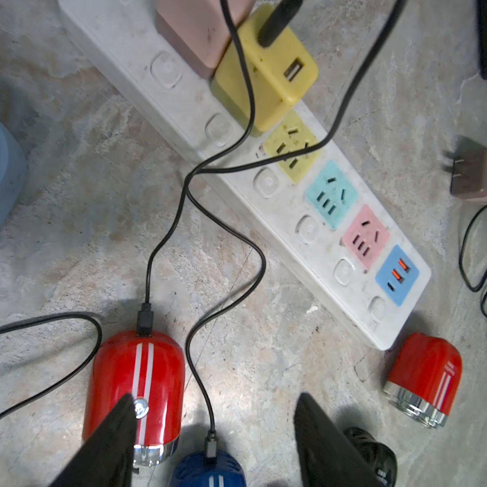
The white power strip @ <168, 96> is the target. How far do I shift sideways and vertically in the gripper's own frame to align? 0.027m left / 0.090m up
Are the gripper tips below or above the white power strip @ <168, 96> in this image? below
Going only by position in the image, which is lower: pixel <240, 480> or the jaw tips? pixel <240, 480>
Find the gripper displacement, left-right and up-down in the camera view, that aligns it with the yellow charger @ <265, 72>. 0.023m right / 0.099m up
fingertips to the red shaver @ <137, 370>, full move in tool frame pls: 0.043m left / 0.037m down / 0.044m forward
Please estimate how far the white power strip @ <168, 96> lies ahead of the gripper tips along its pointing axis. roughly 0.111m
